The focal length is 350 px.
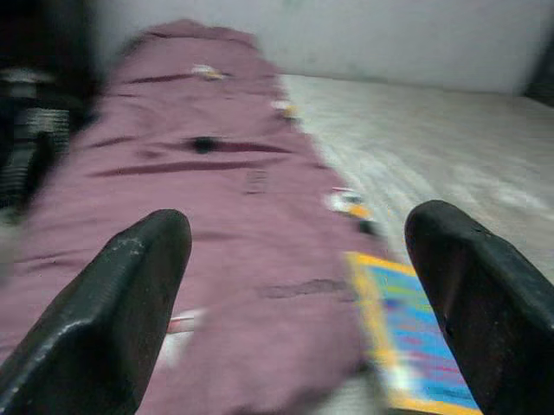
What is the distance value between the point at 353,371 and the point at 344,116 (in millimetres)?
825

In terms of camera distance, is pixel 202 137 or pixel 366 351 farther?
pixel 202 137

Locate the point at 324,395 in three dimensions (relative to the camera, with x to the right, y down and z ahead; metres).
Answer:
(0.038, 0.158, 0.293)

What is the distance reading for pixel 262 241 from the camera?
0.442 metres

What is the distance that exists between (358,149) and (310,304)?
0.574 m

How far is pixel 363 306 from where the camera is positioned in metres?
0.363

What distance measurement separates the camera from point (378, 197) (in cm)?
64.7

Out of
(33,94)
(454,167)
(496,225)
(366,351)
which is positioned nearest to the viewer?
(366,351)

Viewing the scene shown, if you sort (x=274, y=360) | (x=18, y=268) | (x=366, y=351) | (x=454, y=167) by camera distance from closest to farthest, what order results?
1. (x=274, y=360)
2. (x=366, y=351)
3. (x=18, y=268)
4. (x=454, y=167)

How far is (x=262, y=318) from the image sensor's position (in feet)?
0.981

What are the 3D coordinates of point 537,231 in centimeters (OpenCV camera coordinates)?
(45.6, 4.4, 61.7)

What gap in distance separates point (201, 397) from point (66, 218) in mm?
338

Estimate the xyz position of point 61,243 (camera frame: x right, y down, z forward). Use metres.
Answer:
(-0.259, 0.044, 0.418)

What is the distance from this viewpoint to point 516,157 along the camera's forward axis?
0.927 metres

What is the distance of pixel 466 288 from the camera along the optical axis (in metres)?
0.072

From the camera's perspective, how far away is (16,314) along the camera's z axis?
1.098 feet

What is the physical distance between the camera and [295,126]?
0.856 m

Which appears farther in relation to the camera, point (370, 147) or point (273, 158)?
point (370, 147)

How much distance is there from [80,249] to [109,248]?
39.2 cm

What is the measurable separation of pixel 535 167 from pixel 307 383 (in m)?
0.918

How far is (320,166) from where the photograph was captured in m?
0.665

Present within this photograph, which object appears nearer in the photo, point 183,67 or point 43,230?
point 43,230

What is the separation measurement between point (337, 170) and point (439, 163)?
0.910ft
